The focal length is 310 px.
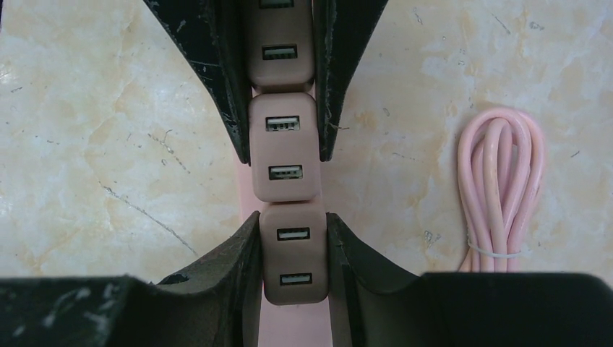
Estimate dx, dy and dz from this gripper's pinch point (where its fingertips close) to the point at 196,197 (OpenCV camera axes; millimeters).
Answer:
(-61, -7, 37)

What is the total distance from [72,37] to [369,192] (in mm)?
192

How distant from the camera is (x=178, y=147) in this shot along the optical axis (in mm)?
182

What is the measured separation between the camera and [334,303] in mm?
120

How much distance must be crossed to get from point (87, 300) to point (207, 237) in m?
0.163

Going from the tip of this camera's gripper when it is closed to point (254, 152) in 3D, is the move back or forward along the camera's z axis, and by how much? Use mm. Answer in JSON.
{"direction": "back", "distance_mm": 34}

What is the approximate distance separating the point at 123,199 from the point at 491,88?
239mm

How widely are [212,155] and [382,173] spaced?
0.344 ft

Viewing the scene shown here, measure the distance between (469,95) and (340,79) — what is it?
14.3 cm

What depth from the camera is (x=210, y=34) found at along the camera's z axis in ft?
0.264

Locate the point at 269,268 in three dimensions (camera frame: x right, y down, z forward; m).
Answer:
(-0.014, 0.035, 0.119)

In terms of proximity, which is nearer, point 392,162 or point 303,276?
point 303,276

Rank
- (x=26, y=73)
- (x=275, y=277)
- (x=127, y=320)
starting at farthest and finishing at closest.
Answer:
1. (x=26, y=73)
2. (x=275, y=277)
3. (x=127, y=320)

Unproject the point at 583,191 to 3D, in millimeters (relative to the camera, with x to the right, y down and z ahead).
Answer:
(194, 11, 217)

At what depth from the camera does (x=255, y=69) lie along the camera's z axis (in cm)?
11.2

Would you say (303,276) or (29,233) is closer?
(303,276)

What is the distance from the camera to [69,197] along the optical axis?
17.7 cm

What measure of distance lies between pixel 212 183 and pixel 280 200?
0.083m

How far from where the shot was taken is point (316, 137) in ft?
0.381

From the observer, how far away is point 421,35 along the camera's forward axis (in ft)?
0.636

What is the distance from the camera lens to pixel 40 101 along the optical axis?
17.1 centimetres

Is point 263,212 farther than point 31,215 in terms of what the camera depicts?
No

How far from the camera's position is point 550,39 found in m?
0.205

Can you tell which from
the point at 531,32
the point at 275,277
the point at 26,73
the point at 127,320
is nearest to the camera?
the point at 127,320

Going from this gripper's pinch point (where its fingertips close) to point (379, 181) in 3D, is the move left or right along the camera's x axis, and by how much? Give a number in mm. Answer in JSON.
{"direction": "right", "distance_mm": 50}

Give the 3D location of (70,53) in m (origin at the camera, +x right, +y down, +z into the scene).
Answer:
(-0.131, -0.068, 0.171)

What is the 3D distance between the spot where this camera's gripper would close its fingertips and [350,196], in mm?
58
